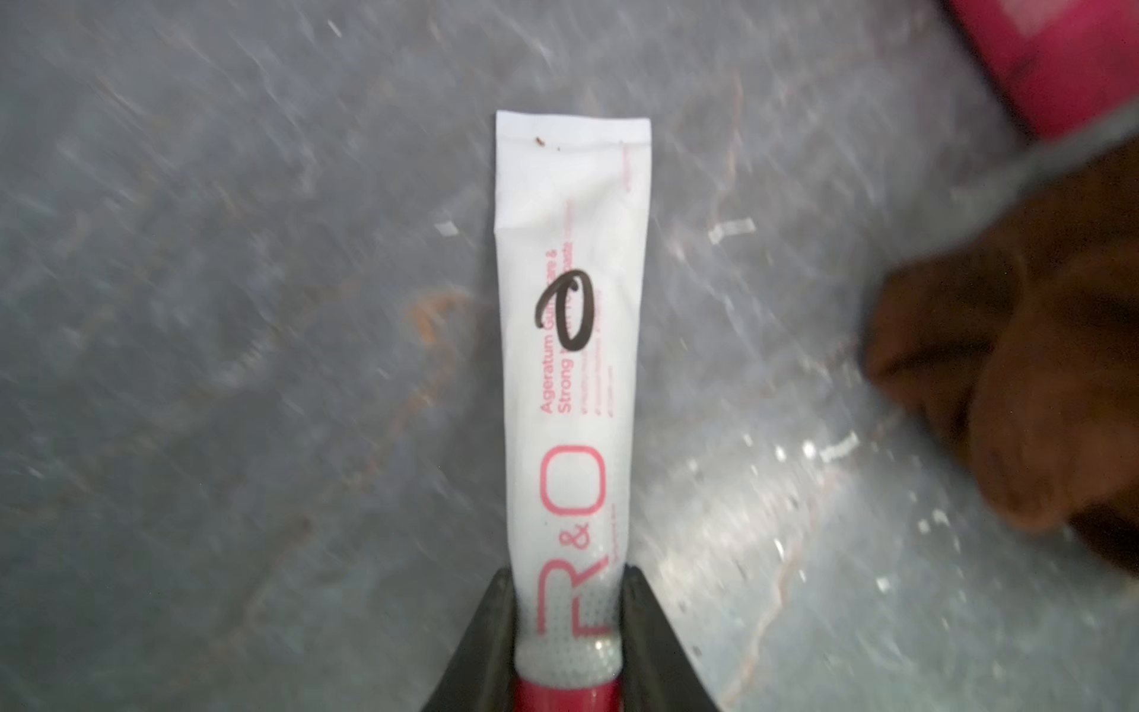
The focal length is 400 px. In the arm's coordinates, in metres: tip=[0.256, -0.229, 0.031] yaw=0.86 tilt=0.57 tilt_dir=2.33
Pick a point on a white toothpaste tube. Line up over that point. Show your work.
White toothpaste tube: at (575, 164)
Spot straight below the gripper: (566, 584)
Offset right in the picture ≈ 0.005 m
Offset up in the picture ≈ 0.110 m
Picture right, in the arm's axes = (cos(yaw), sin(yaw)) = (cos(0.86), sin(0.86)) = (0.652, 0.758)
Picture up, in the arm's axes = (-sin(yaw), cos(yaw)) = (-0.758, 0.652)
Move = offset right * picture right + offset up * picture up = 0.005 * (0.652, 0.758) + 0.110 * (-0.758, 0.652) = (-0.080, 0.076) m
New position = tip + move = (0.256, -0.229) + (-0.080, 0.076) = (0.176, -0.153) m
Length of the move = sqrt((-0.080)^2 + 0.076^2) = 0.110 m
Lined up to begin with (within 0.02 m)? 0.110 >= 0.02, so no
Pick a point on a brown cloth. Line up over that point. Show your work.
Brown cloth: at (1002, 339)
Spot straight below the gripper: (566, 584)
Offset right in the picture ≈ 0.121 m
Offset up in the picture ≈ 0.057 m
Picture right, in the arm's axes = (cos(yaw), sin(yaw)) = (cos(0.86), sin(0.86)) = (0.652, 0.758)
Picture up, in the arm's axes = (-sin(yaw), cos(yaw)) = (-0.758, 0.652)
Move = offset right * picture right + offset up * picture up = 0.121 * (0.652, 0.758) + 0.057 * (-0.758, 0.652) = (0.036, 0.129) m
New position = tip + move = (0.256, -0.229) + (0.036, 0.129) = (0.292, -0.100) m
Length of the move = sqrt(0.036^2 + 0.129^2) = 0.134 m
Lined up to begin with (within 0.02 m)? 0.134 >= 0.02, so no
